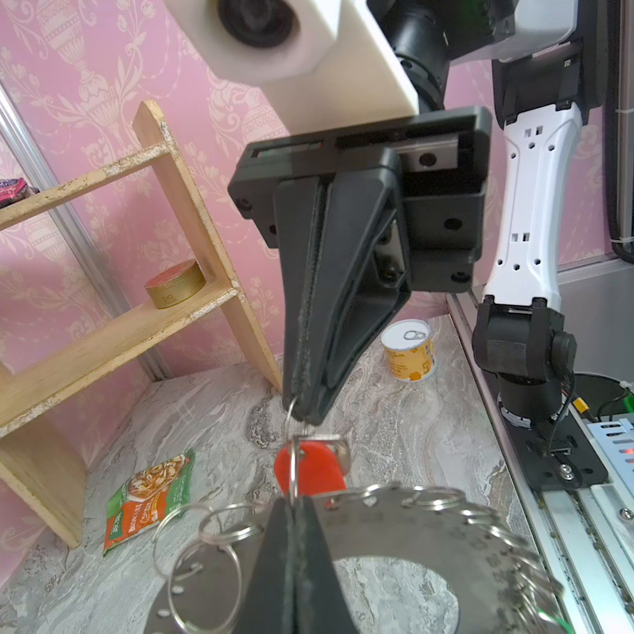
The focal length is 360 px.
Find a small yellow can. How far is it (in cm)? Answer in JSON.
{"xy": [406, 337], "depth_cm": 55.9}
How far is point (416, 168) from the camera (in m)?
0.14
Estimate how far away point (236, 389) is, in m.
0.73
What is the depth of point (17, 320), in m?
0.66
